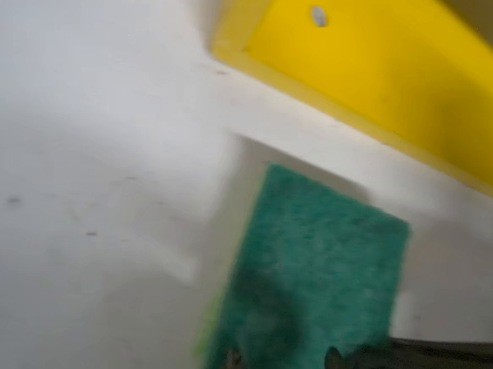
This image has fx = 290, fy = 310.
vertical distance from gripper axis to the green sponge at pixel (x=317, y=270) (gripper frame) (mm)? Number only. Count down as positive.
-15
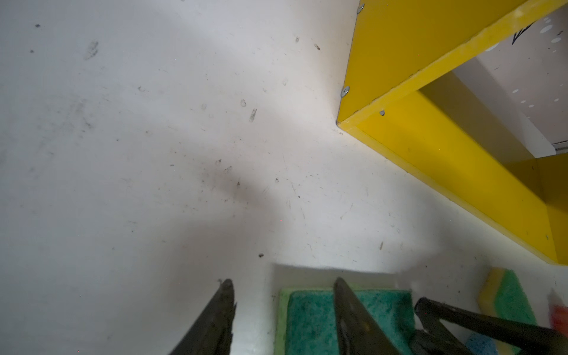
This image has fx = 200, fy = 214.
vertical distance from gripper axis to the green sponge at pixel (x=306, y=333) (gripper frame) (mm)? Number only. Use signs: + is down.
46
